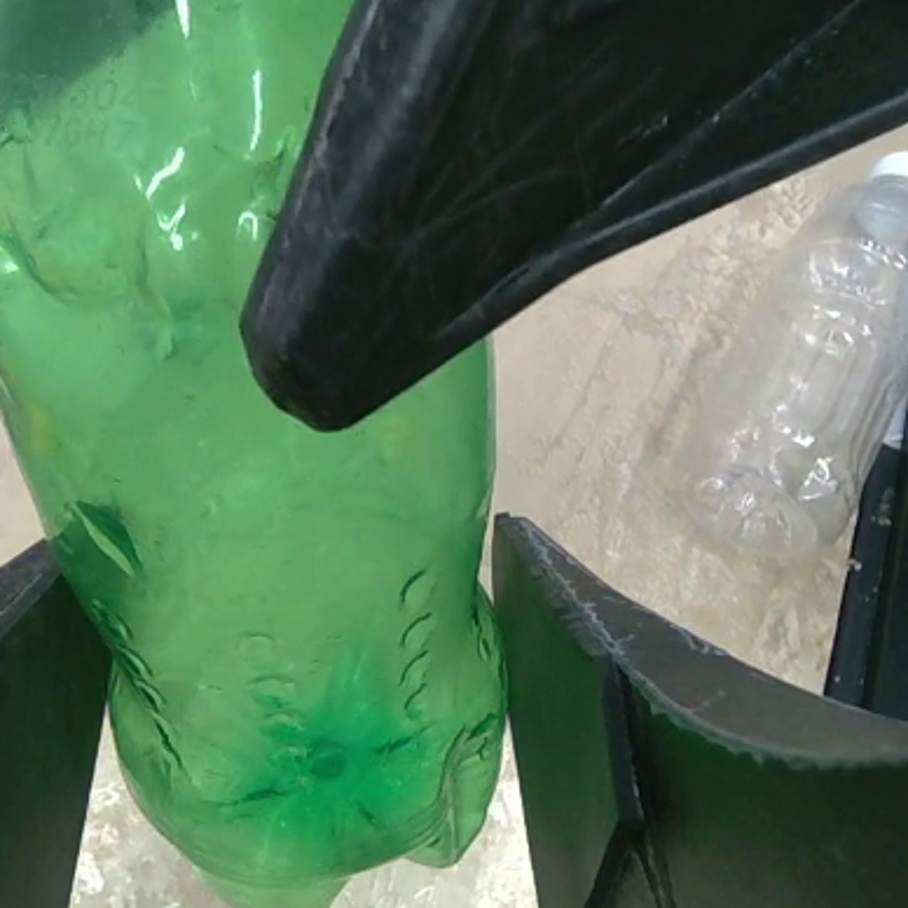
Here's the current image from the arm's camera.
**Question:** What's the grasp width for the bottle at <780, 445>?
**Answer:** Around 6.3 cm across.

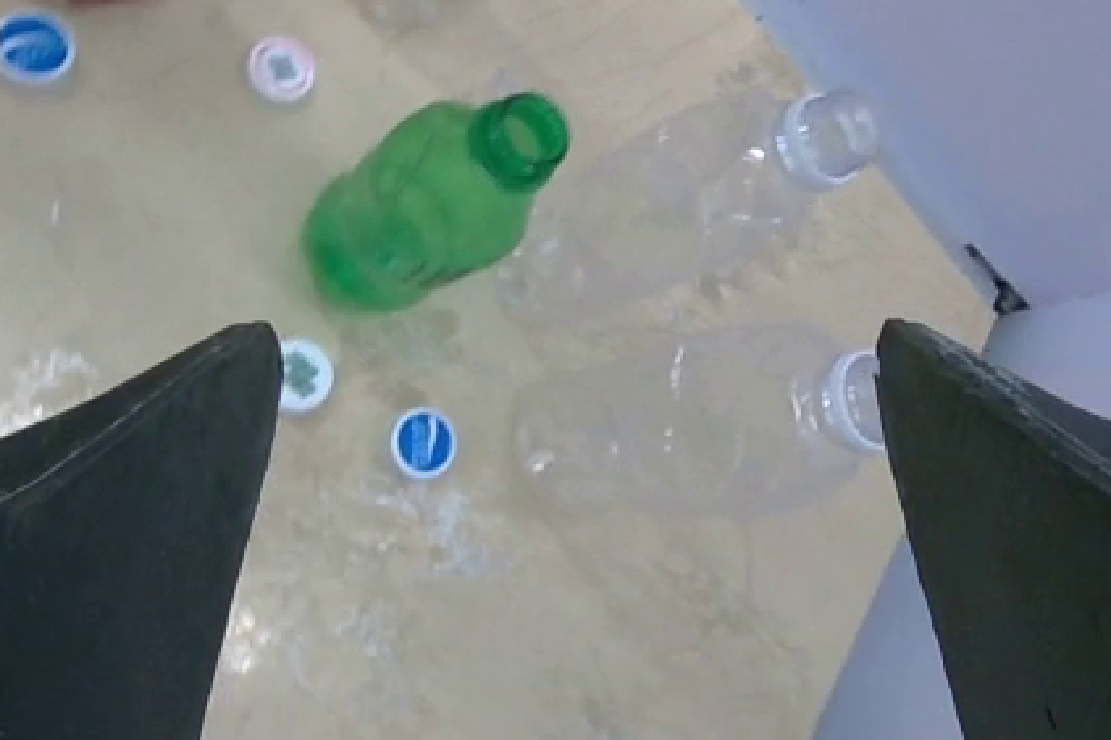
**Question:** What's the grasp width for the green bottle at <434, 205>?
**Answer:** Around 5.7 cm across.

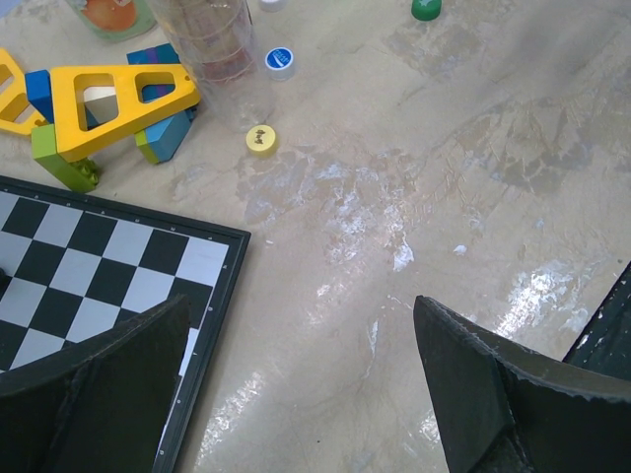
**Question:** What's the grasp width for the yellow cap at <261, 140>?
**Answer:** Around 2.8 cm across.

